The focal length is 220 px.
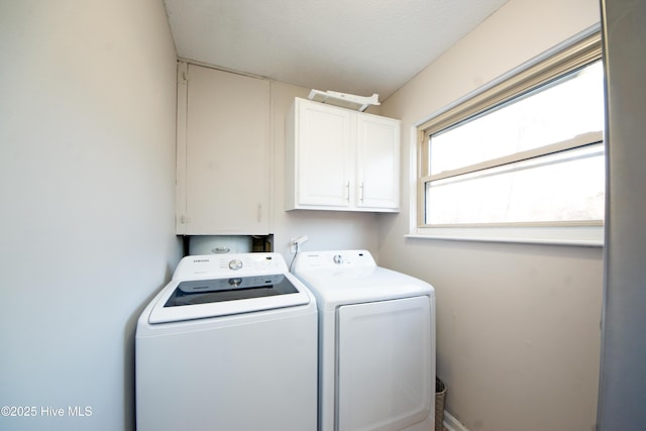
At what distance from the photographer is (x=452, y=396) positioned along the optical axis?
1.49m

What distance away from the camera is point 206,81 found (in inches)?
70.3

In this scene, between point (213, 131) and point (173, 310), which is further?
point (213, 131)

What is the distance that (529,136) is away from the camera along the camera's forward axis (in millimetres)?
1236

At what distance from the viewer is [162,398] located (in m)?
0.83

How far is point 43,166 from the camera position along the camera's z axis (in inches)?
19.0

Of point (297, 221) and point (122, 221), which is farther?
point (297, 221)

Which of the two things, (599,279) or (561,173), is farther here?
(561,173)

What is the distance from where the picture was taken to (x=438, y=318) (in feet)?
5.33

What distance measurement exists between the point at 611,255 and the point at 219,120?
2154 mm

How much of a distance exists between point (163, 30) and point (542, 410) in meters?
2.90

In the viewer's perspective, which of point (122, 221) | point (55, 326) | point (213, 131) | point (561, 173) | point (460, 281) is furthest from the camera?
point (213, 131)

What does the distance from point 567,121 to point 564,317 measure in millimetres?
955

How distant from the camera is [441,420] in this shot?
4.74 feet

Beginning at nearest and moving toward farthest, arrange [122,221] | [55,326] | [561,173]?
[55,326] < [122,221] < [561,173]

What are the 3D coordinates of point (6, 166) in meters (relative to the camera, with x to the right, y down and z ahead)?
(-0.59, -0.09, 0.40)

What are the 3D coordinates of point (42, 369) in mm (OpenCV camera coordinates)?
(-610, 337, 473)

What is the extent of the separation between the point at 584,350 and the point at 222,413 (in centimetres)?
158

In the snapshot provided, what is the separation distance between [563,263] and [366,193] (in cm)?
122

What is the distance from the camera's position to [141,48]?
0.96 meters

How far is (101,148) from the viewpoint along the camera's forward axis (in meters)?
0.68

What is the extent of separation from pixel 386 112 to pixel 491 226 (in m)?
1.49

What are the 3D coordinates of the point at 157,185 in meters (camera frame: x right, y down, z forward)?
(-0.93, -0.17, 1.22)
